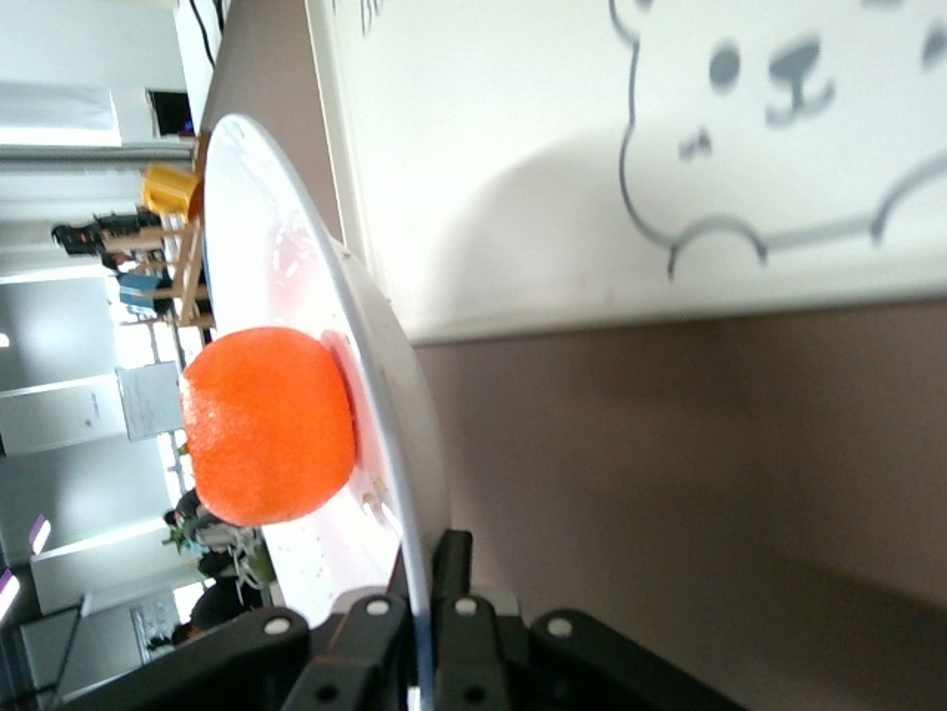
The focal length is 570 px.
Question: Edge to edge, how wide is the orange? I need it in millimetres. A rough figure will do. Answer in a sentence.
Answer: That'd be about 51 mm.

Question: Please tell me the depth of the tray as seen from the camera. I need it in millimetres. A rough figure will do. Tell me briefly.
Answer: Close to 184 mm.

